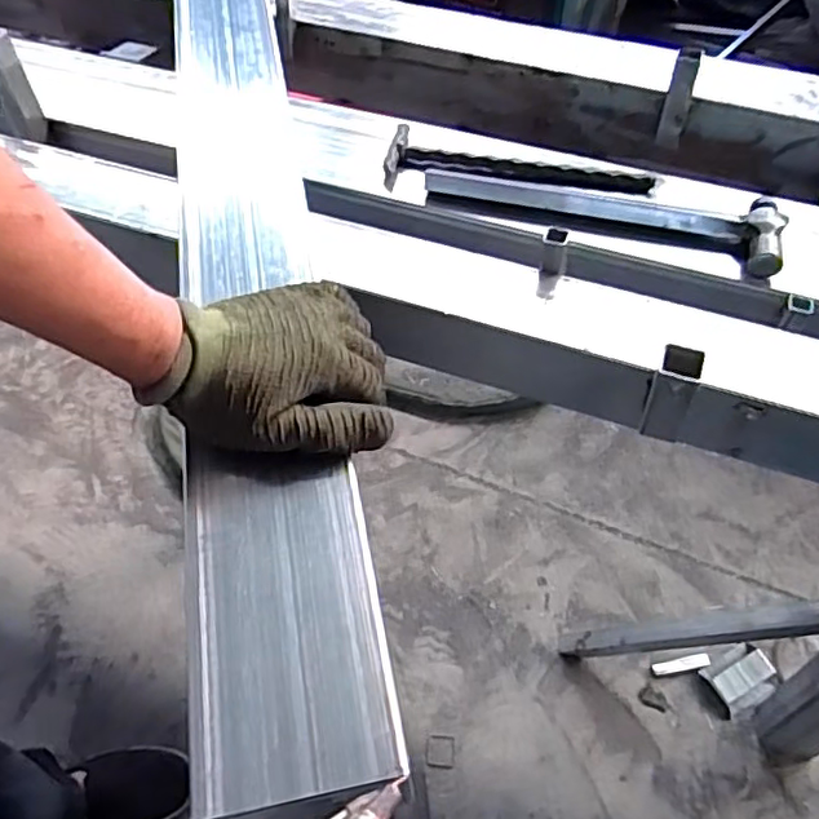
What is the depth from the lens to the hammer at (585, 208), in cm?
71.5
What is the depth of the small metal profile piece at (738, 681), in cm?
113.3
